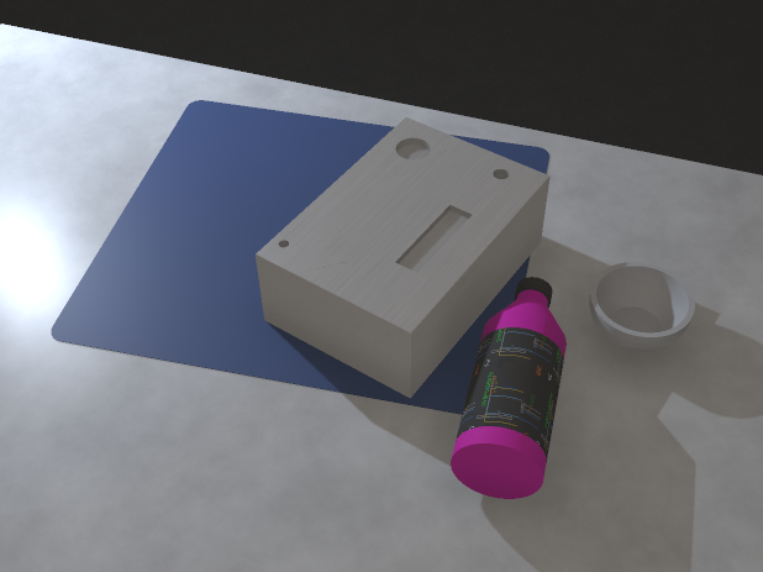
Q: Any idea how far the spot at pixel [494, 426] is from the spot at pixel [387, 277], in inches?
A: 6.1
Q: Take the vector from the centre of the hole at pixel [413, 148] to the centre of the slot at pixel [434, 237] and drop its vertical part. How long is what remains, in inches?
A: 4.6
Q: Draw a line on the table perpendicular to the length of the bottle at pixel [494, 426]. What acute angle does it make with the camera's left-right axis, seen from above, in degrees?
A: 15
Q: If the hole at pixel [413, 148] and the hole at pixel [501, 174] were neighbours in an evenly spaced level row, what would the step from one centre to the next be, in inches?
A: 3.3
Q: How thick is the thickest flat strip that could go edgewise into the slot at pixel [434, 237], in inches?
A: 0.9
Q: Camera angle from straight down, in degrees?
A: 44
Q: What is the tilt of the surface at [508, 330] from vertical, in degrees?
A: 68
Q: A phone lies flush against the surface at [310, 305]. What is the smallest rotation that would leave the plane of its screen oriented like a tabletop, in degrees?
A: 90
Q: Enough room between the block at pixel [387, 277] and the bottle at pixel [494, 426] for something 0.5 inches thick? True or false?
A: True.
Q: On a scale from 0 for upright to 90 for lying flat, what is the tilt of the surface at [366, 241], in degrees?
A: 90
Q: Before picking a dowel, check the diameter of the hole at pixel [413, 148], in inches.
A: 1.2
